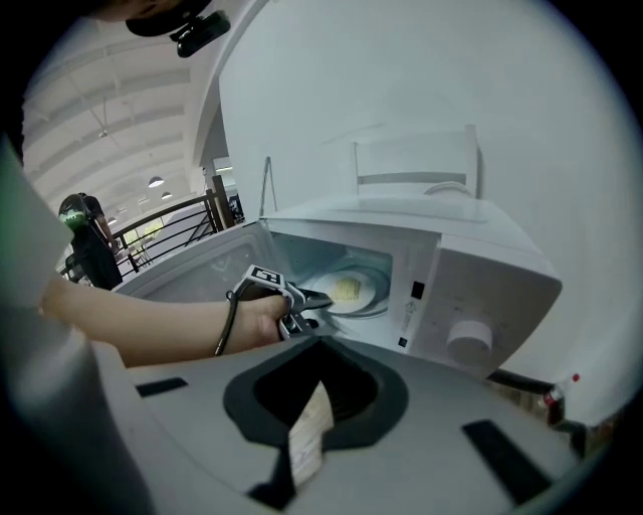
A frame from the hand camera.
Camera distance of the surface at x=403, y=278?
14.7 cm, roughly.
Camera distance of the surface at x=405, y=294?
15.2 cm, roughly.
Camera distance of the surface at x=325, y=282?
40.8 cm, roughly.
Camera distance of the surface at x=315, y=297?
29.4 cm, roughly.
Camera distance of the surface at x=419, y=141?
28.7 cm, roughly.
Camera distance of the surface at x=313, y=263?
45.4 cm, roughly.
